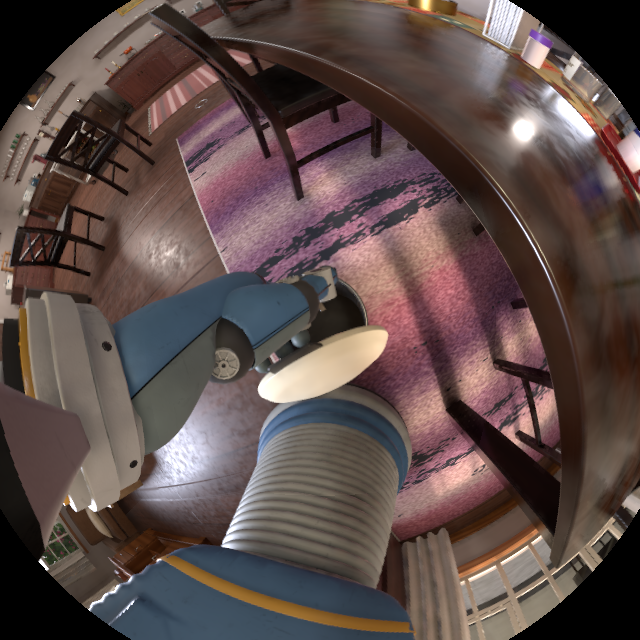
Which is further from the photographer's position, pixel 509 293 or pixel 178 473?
pixel 178 473

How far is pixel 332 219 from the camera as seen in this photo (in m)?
0.87

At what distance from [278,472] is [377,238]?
2.808 ft

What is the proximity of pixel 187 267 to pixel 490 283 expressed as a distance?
4.744 feet

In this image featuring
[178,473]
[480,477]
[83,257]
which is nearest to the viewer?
[480,477]

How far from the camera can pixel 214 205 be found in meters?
0.99

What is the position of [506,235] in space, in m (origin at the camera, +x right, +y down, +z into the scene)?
(0.122, -0.055, 0.103)

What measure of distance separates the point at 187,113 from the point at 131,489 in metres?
3.33

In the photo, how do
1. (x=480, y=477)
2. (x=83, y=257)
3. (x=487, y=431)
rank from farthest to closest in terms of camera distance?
(x=83, y=257) > (x=480, y=477) > (x=487, y=431)

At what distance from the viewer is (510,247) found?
10.5 cm

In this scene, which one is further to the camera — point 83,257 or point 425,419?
point 83,257

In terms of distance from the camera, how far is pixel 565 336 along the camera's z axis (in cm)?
8.1

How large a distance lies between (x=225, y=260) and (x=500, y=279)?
1245 mm

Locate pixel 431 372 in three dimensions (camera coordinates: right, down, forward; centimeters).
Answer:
(43.7, 20.6, 78.7)

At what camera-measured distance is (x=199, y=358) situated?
0.282 feet

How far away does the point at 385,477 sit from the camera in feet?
1.49

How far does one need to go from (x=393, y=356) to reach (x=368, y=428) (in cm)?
32.4

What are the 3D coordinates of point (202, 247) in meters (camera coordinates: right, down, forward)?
(-0.603, -0.372, 0.999)

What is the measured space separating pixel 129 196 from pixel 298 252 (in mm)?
1751

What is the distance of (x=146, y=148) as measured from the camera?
1.23 metres

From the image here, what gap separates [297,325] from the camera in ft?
0.49

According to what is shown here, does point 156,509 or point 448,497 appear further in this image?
point 156,509

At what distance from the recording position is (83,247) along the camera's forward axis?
139.4 cm
